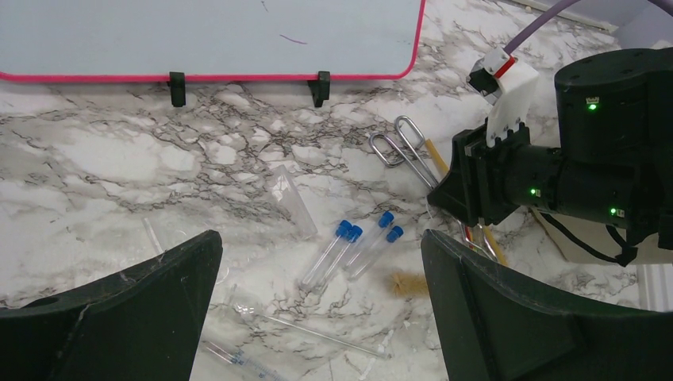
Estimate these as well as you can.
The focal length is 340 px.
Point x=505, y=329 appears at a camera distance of 7.9 cm.
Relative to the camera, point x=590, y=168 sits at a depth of 25.5 cm.
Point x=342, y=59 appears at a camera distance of 38.4 cm.
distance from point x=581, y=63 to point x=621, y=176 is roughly 8.4 cm
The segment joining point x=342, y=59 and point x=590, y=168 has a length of 26.1 cm.
